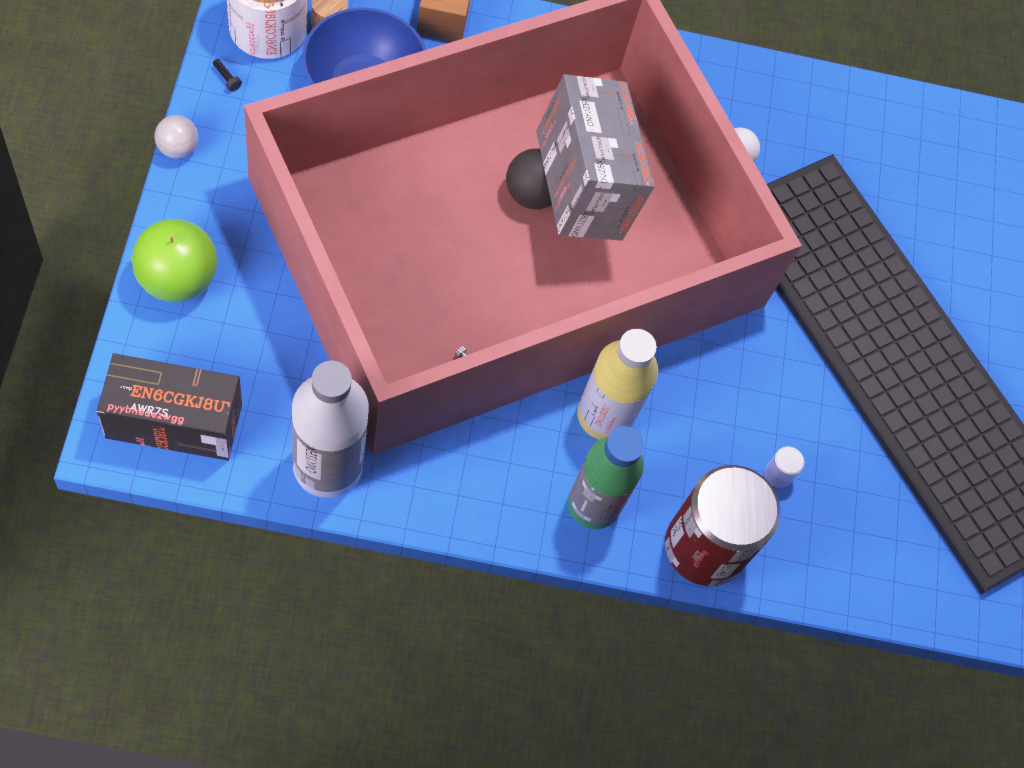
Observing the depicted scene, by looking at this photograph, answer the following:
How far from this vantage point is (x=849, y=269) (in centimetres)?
146.1

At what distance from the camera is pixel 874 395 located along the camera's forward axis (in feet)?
4.628

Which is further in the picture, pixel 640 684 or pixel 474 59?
pixel 640 684

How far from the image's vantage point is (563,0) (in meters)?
2.625

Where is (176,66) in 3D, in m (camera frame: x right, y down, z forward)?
(-0.540, -0.511, 2.476)

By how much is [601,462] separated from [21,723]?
3.753 ft

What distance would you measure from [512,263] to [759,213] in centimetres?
23.3

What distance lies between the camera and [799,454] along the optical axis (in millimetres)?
1353

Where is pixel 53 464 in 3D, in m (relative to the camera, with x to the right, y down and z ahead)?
(-0.651, 0.114, 2.185)

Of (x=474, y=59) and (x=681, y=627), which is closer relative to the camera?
(x=474, y=59)

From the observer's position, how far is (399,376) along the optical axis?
1374mm

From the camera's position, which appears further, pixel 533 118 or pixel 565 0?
pixel 565 0

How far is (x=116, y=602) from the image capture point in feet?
6.948

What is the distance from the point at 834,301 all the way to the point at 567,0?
1.331 meters

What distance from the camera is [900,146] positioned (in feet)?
5.073

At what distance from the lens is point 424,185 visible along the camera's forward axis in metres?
1.456

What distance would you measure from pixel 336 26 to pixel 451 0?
0.114m
